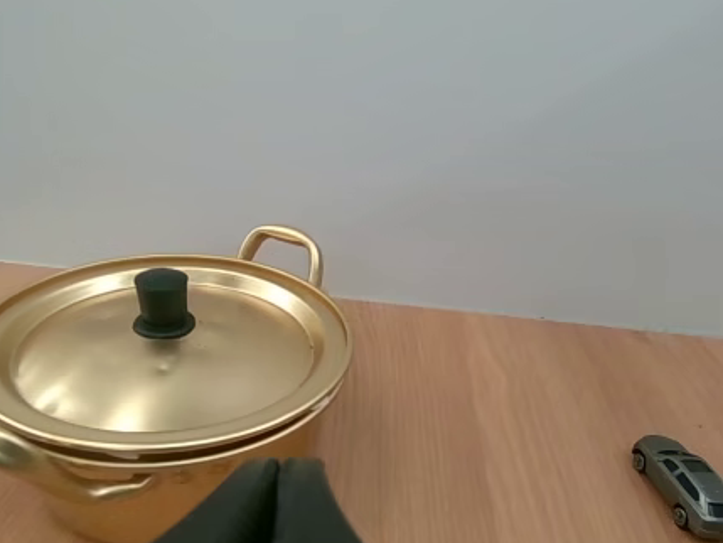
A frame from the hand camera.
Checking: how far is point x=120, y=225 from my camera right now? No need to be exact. 489mm
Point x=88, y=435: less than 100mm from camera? no
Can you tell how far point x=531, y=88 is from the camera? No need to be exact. 433mm
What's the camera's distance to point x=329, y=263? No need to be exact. 495mm
